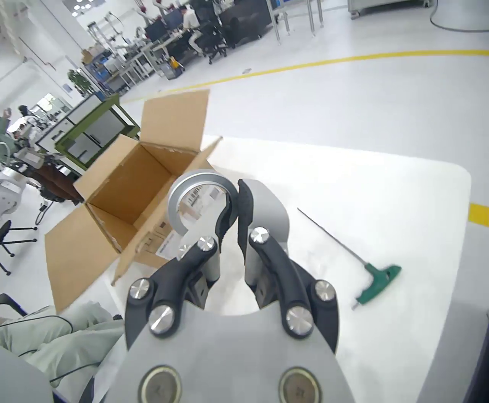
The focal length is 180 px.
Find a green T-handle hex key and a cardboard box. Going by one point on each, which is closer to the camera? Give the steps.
Green T-handle hex key: pixel (382, 277), depth ≈ 24.5 cm
Cardboard box: pixel (124, 188), depth ≈ 54.7 cm
Compare the depths: 24.5 < 54.7
Closer: green T-handle hex key
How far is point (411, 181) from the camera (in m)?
0.305
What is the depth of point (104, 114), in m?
1.785
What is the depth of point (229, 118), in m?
2.124
